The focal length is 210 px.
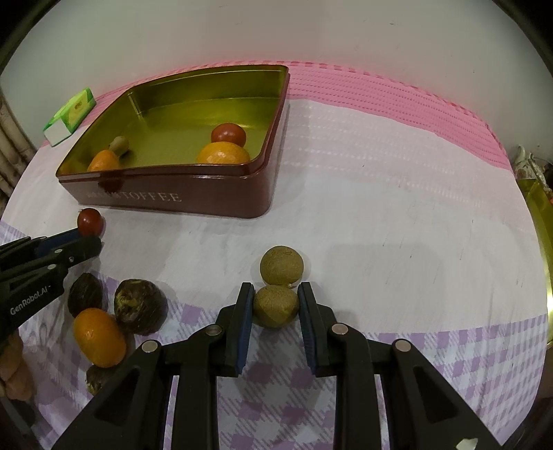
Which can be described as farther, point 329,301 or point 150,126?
point 150,126

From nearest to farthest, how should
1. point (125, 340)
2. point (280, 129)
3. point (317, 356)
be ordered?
point (317, 356) < point (125, 340) < point (280, 129)

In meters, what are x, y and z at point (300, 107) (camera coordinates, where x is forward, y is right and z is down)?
(0.220, 0.030, -0.151)

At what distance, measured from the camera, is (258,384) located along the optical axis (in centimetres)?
10.4

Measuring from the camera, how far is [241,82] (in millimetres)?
209

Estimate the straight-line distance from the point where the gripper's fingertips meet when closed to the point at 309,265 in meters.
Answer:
0.028

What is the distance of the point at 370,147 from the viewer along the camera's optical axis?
189 mm

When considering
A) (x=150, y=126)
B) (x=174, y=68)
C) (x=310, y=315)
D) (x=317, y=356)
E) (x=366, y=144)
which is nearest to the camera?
(x=317, y=356)

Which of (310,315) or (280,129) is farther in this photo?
(280,129)

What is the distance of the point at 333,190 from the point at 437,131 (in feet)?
0.744

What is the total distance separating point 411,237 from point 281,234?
10.3cm

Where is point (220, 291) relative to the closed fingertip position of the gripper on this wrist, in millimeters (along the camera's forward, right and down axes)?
(1, -36, -1)

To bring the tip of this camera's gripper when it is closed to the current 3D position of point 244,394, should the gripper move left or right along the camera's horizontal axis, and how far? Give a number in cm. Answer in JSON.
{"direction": "left", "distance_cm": 2.0}

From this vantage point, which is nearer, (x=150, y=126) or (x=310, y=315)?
(x=310, y=315)

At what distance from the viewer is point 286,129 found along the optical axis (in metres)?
0.200

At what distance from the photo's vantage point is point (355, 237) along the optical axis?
0.476 ft

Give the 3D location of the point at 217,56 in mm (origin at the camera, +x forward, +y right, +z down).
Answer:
(295, -111, -344)

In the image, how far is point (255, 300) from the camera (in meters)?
0.111

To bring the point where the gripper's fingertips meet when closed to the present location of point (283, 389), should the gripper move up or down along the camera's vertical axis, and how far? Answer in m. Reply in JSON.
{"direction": "down", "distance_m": 0.054}

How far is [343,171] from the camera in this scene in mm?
173

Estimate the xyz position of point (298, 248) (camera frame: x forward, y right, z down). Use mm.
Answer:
(143, 16, 9)

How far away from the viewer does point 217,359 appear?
0.221ft

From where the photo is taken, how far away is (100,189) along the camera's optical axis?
13.6 centimetres

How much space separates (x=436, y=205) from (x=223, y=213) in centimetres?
18.9

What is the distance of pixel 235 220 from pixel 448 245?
0.179m

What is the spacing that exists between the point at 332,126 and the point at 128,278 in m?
0.240

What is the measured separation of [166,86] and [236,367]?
0.317 metres
